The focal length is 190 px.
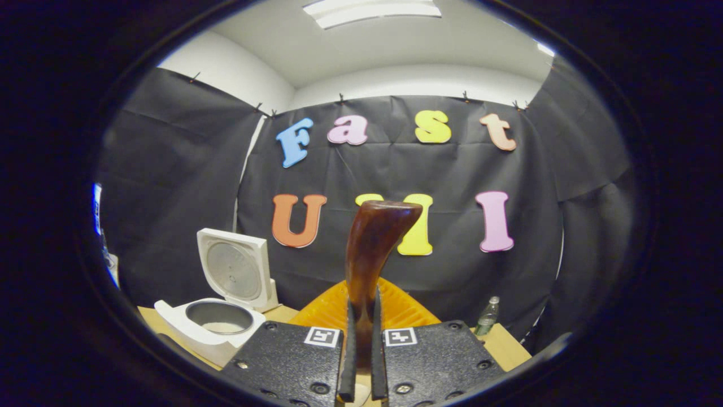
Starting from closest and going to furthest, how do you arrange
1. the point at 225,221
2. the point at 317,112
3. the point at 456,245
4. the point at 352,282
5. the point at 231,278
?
the point at 352,282, the point at 231,278, the point at 456,245, the point at 225,221, the point at 317,112

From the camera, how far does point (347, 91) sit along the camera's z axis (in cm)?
136.1

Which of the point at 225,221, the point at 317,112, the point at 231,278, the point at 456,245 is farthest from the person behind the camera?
the point at 317,112

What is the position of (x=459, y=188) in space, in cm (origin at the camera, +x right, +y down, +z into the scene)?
(45.3, -10.0, 76.2)

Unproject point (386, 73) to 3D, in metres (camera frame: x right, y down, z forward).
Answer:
(0.226, -1.432, 1.256)

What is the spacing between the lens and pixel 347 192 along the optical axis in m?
0.907

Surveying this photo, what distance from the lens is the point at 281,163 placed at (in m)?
0.996

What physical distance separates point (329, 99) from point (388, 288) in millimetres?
1815

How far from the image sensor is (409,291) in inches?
27.24

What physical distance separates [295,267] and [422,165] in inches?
33.75

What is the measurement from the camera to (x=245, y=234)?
2.962ft

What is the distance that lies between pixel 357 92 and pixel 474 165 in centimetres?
121.9

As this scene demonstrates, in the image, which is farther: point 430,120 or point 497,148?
point 430,120

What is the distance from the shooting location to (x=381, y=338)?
0.057 m

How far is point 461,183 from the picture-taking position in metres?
0.761

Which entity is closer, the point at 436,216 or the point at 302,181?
the point at 436,216

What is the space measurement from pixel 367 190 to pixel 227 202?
2.739 feet

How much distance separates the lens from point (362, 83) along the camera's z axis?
1.332 m

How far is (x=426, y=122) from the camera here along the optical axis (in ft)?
2.856

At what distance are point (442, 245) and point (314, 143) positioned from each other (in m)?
0.933

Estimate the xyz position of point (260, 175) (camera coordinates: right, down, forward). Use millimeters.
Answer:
(-633, -224, 985)

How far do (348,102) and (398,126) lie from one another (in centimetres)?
42.1

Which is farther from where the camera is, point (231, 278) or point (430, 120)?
point (430, 120)
